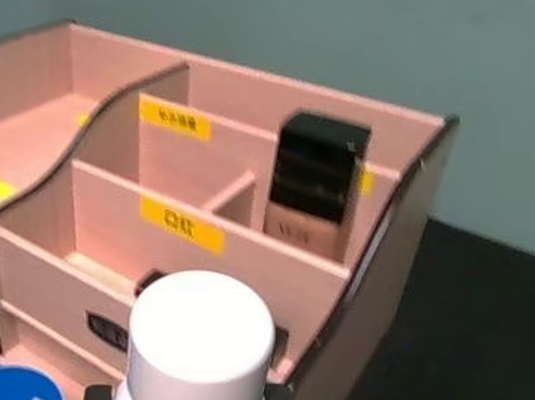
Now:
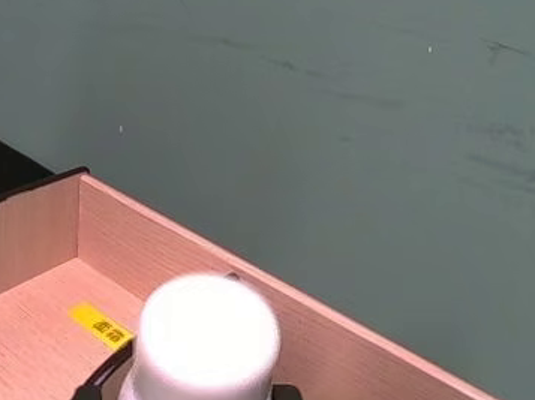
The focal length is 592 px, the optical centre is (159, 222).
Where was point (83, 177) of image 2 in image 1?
[71, 26]
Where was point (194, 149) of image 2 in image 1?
[152, 31]
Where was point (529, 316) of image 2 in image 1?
[406, 105]
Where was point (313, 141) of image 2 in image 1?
[242, 4]
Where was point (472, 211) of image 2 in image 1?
[358, 33]
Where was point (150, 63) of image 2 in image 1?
out of view
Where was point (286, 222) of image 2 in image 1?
hidden
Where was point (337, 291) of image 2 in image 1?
hidden
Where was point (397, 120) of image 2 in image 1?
out of view
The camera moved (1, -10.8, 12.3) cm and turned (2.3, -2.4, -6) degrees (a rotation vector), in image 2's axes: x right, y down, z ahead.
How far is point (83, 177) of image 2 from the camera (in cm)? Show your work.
In image 1: (71, 26)
Lens distortion: small
With the camera's turn undone = (71, 26) rotated by (-2.3, 2.4, 6) degrees = (116, 46)
Shift in y = 46 - 177 = -131 px
Pixels from centre = 46 - 222 = -176 px
Depth = (focal length × move down - pixels from centre × move ahead) / shift = (592 × (-10.8) - (-176) × 12.3) / (-131) = (-6393.6 - (-2164.8)) / (-131) = -4228.8 / (-131) = 32.3 cm
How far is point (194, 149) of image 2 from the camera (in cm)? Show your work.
In image 1: (152, 31)
Lens distortion: small
With the camera's turn undone = (152, 31) rotated by (-2.3, 2.4, 6) degrees = (195, 58)
Shift in y = 58 - 149 = -91 px
Pixels from centre = 58 - 222 = -164 px
Depth = (focal length × move down - pixels from centre × move ahead) / shift = (592 × (-10.8) - (-164) × 12.3) / (-91) = (-6393.6 - (-2017.2)) / (-91) = -4376.4 / (-91) = 48.1 cm
